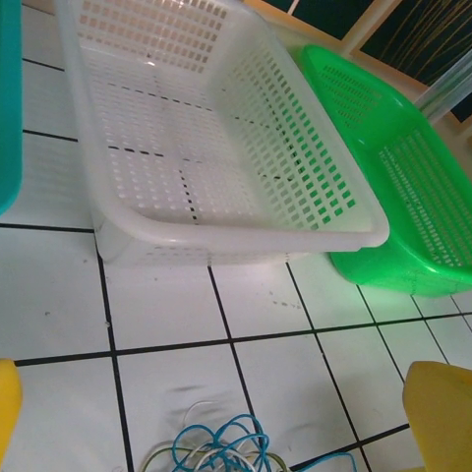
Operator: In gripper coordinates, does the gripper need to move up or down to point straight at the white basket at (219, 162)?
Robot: down
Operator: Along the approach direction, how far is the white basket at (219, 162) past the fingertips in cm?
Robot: 36.3 centimetres
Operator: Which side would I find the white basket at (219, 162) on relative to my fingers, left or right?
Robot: right
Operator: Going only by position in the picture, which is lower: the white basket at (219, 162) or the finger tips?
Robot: the finger tips
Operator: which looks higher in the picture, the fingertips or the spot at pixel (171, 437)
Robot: the fingertips
